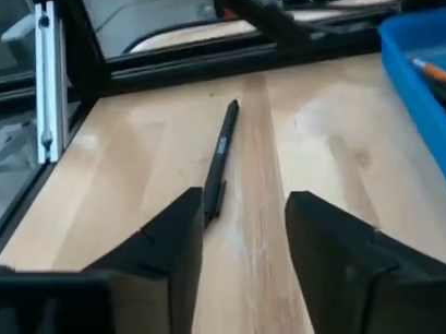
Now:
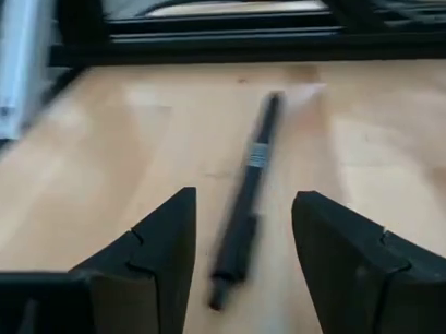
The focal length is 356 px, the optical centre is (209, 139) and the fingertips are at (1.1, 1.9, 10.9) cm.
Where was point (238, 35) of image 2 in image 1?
[205, 60]
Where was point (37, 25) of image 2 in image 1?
[59, 77]
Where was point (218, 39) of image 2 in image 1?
[191, 66]
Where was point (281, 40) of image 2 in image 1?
[237, 60]
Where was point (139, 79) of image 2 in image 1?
[137, 103]
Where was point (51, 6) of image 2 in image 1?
[64, 59]
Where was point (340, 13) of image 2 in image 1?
[273, 35]
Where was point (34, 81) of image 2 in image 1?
[62, 116]
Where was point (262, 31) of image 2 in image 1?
[222, 53]
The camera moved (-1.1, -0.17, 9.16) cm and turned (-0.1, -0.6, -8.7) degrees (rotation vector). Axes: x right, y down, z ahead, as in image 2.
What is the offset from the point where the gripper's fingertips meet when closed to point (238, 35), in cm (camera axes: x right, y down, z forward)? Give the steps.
In image 1: (205, 60)
Lens distortion: small
Corrected for the turn = (205, 60) rotated by (0.1, 0.6, 8.7) degrees = (221, 60)
Parallax in y = 60 - 35 = 25 px
Pixels from centre = 60 - 139 = -79 px
Depth = (focal length * move down - pixels from centre * move ahead) / parallax = (356 * (-0.17) - (-79) * 9.16) / 25 = (-60.52 - (-723.64)) / 25 = 663.12 / 25 = 26.5 cm
Right of the camera = (x - centre x) * depth / focal length = (238 - 209) * 26.5 / 356 = 2.2 cm
Down from the camera = (y - centre y) * depth / focal length = (35 - 139) * 26.5 / 356 = -7.7 cm
Offset = (right, down, depth) - fingertips = (2.2, -7.7, 26.5) - (1.1, 1.9, 10.9) = (1.1, -9.6, 15.6) cm
Between the fingers? no
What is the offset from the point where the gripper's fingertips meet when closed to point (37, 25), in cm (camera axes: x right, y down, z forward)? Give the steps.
In image 1: (59, 77)
Lens distortion: small
Corrected for the turn = (59, 77) rotated by (0.1, 0.6, 8.7) degrees = (74, 55)
Parallax in x = 74 - 37 = 37 px
Pixels from centre = 74 - 209 = -135 px
Depth = (focal length * move right - pixels from centre * move ahead) / parallax = (356 * (-1.1) - (-135) * 9.16) / 37 = (-391.6 - (-1236.6)) / 37 = 845 / 37 = 22.8 cm
Right of the camera = (x - centre x) * depth / focal length = (37 - 209) * 22.8 / 356 = -11.0 cm
Down from the camera = (y - centre y) * depth / focal length = (25 - 139) * 22.8 / 356 = -7.3 cm
Offset = (right, down, depth) - fingertips = (-11.0, -7.3, 22.8) - (1.1, 1.9, 10.9) = (-12.1, -9.2, 11.9) cm
Between the fingers? no
